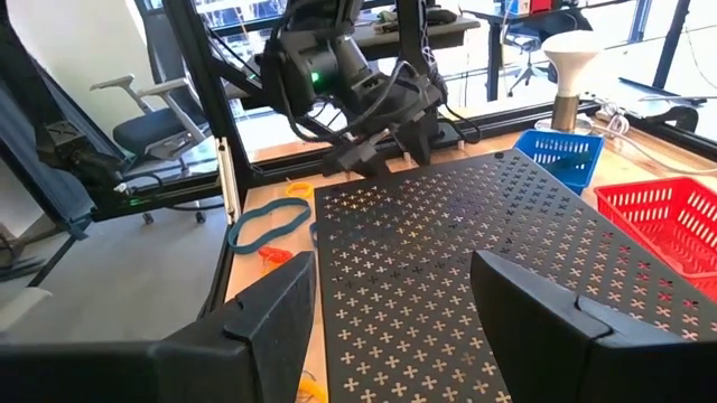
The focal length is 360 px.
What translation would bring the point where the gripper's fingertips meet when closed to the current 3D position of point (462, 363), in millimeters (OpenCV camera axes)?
(41, 69, 85)

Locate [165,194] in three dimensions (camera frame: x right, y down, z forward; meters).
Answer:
(-0.382, -0.013, 0.688)

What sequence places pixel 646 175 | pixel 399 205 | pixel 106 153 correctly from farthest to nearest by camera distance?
pixel 106 153 > pixel 646 175 > pixel 399 205

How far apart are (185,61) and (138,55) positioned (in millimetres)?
2536

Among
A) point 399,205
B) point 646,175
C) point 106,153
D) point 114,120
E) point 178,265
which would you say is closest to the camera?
point 399,205

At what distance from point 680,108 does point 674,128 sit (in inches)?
1.76

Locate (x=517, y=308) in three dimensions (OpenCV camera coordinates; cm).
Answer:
(3.3, 2.4, 8.0)

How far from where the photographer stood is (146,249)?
80.73 inches

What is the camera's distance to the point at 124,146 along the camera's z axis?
211.6 cm

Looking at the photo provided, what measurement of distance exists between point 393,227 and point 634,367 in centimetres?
25.1

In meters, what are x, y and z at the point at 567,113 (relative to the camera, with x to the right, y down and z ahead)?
(0.371, -0.161, 0.664)

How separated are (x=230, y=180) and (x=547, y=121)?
60.2cm

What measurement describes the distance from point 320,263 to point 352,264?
0.025 m

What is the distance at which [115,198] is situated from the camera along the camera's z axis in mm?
656

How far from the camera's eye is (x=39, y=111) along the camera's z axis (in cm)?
54.5

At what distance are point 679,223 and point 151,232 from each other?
7.996 feet

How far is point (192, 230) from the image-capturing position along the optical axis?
2.148 m

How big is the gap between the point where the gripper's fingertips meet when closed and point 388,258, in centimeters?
16.3

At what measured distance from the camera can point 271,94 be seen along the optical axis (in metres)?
0.387

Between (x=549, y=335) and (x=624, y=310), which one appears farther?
(x=624, y=310)

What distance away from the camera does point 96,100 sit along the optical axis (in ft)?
8.746

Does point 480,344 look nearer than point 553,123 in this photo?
Yes

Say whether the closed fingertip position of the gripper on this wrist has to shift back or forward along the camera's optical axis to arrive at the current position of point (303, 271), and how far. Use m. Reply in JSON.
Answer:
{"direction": "back", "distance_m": 0.021}

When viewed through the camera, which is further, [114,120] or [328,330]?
[114,120]

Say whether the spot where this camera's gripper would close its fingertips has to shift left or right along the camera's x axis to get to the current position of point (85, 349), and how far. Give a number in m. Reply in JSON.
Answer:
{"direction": "left", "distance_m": 0.037}

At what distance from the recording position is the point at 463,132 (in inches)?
27.73

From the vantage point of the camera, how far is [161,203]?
0.682 meters
